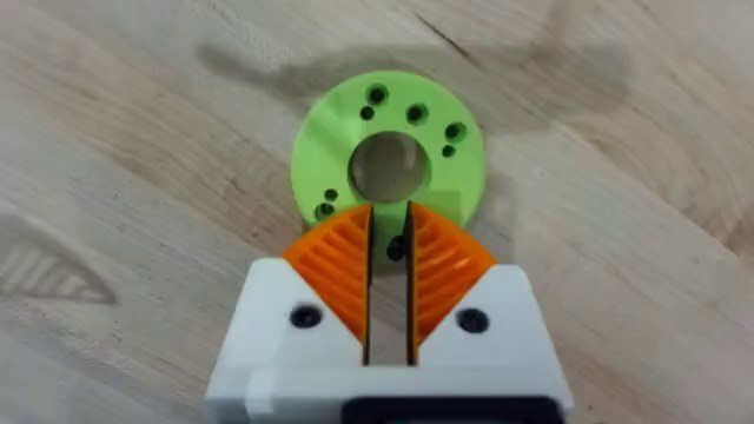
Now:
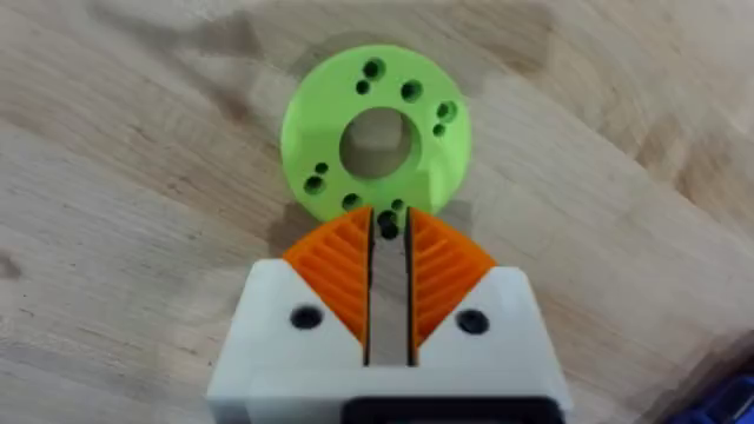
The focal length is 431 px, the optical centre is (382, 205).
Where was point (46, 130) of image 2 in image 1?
[156, 177]
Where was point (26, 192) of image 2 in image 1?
[131, 230]
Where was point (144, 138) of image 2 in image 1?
[236, 189]
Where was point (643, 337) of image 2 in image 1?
out of view
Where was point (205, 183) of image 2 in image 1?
[285, 234]
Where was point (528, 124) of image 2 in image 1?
[606, 200]
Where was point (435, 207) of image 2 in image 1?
hidden
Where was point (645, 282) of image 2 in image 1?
[731, 378]
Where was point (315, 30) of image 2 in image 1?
hidden
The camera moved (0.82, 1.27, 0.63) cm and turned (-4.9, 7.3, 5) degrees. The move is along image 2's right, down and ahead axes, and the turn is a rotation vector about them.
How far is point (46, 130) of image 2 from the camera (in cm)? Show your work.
In image 1: (156, 177)
Lens distortion: small
Corrected for the turn = (156, 177) rotated by (4.9, -7.3, -5) degrees = (75, 160)
Disparity in y = 160 − 130 = 30 px
Pixels from centre = 160 − 205 = -45 px
Depth = (focal length × move down − pixels from centre × move ahead) ÷ disparity = (431 × 1.27 − (-45) × 0.63) ÷ 30 = (547.37 − (-28.35)) ÷ 30 = 575.72 ÷ 30 = 19.2 cm
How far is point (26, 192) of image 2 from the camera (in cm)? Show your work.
In image 1: (131, 230)
Lens distortion: small
Corrected for the turn = (131, 230) rotated by (4.9, -7.3, -5) degrees = (54, 220)
Disparity in x = 54 − 26 = 28 px
Pixels from centre = 54 − 382 = -328 px
Depth = (focal length × move right − pixels from centre × move ahead) ÷ disparity = (431 × 0.82 − (-328) × 0.63) ÷ 28 = (353.42 − (-206.64)) ÷ 28 = 560.06 ÷ 28 = 20.0 cm
